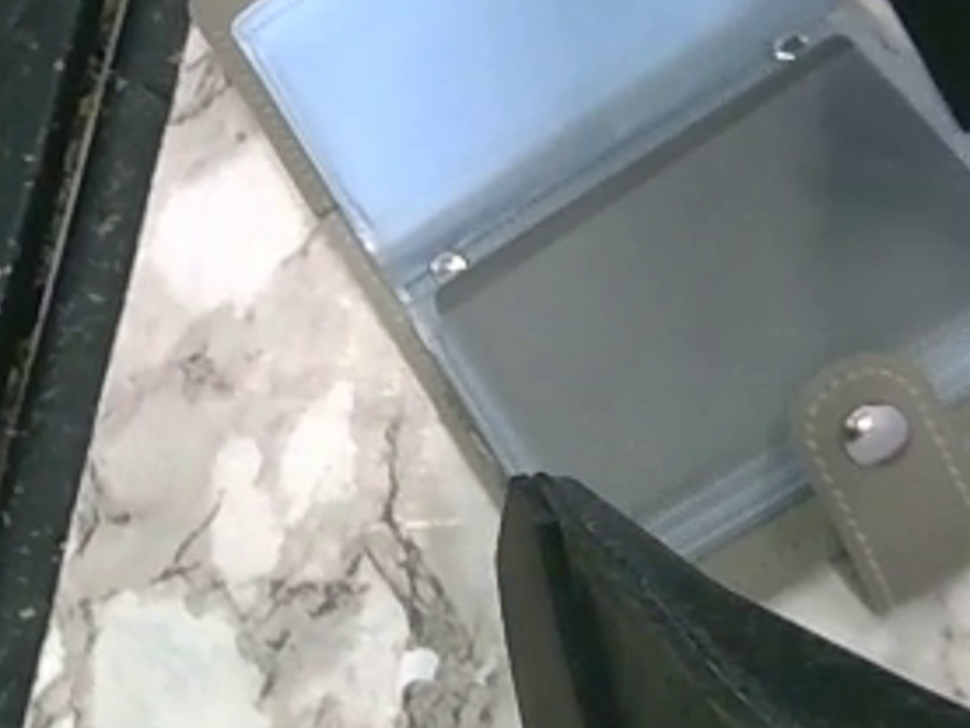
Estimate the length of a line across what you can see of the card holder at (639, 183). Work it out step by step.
Real size: about 9.9 cm
Edges: (438, 394), (866, 21)
Size in pixels = sqrt((866 - 438)^2 + (394 - 21)^2) = 568 px
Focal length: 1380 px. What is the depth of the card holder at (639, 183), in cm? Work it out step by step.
Distance = focal length * real size / size in pixels = 1380 * 9.9 / 568 = 24.1 cm
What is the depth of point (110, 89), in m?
0.301
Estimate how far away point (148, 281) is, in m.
0.280
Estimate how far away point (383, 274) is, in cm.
25.9
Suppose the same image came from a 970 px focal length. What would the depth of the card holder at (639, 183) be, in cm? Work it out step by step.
Distance = focal length * real size / size in pixels = 970 * 9.9 / 568 = 16.9 cm
